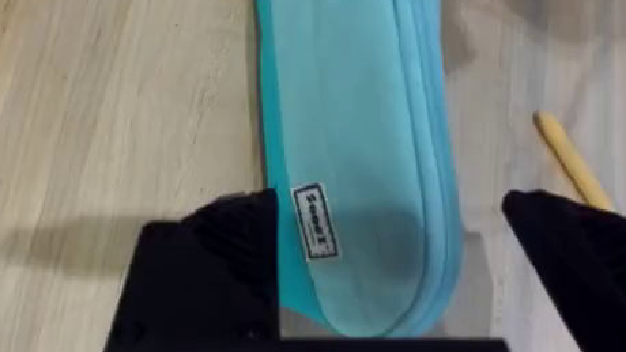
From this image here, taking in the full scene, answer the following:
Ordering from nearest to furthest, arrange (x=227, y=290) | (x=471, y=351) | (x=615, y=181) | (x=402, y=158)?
(x=471, y=351) → (x=227, y=290) → (x=402, y=158) → (x=615, y=181)

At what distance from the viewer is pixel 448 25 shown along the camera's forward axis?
1.007 ft

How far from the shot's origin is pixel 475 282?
279mm

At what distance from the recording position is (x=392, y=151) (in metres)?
0.19

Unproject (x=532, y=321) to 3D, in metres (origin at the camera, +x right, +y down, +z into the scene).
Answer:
(0.120, 0.080, 0.282)

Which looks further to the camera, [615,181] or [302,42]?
[615,181]

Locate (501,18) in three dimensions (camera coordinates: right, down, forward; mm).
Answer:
(117, -99, 316)

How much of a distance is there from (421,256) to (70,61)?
201 millimetres

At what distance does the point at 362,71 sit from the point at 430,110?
1.32 inches

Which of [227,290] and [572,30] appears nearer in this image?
[227,290]

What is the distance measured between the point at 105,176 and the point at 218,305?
14.6cm

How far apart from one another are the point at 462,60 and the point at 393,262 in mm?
162

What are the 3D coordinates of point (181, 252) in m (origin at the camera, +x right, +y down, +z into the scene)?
(-0.039, 0.023, 0.146)

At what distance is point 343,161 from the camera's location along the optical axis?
212 mm

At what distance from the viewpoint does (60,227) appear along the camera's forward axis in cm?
23.6

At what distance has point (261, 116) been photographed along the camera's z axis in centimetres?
26.9

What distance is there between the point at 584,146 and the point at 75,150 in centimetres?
29.2

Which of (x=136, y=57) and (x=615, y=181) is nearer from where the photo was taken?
(x=136, y=57)

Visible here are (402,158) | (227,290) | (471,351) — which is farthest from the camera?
(402,158)

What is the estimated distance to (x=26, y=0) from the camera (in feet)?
0.83

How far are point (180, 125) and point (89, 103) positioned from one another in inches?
1.88

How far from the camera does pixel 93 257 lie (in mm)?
237

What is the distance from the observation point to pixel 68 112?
24.7cm
